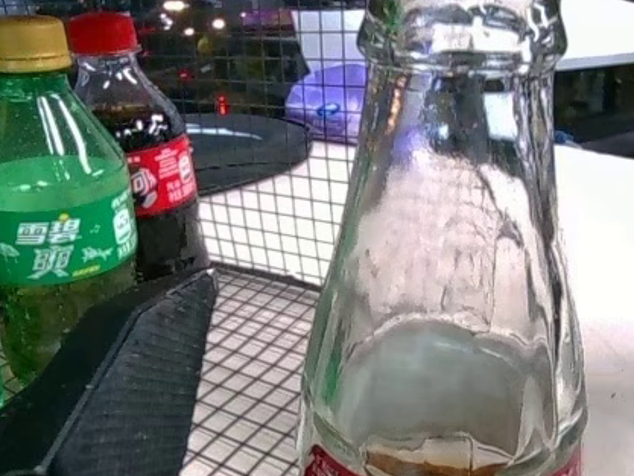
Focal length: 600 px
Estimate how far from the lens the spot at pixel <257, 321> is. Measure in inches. 13.5in
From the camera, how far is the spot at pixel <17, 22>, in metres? 0.228m
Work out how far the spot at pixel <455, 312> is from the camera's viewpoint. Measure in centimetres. 9.5cm
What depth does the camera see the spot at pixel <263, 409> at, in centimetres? 26.9cm
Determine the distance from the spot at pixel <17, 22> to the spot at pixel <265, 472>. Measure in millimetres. 189mm
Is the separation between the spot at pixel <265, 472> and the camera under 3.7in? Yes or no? No
